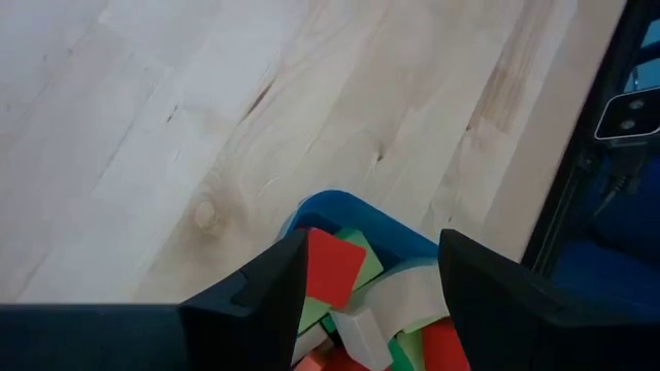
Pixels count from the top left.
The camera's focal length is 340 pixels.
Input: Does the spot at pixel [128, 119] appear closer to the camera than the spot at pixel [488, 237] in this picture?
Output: Yes
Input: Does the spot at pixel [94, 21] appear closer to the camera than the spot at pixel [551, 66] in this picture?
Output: Yes
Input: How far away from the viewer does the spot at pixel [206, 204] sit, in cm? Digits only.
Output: 20
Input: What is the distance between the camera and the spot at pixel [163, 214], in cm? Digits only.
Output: 19
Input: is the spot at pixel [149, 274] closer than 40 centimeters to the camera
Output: Yes
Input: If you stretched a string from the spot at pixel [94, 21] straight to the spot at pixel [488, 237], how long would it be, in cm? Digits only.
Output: 29
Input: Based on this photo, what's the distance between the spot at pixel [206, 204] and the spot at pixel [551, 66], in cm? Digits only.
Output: 29
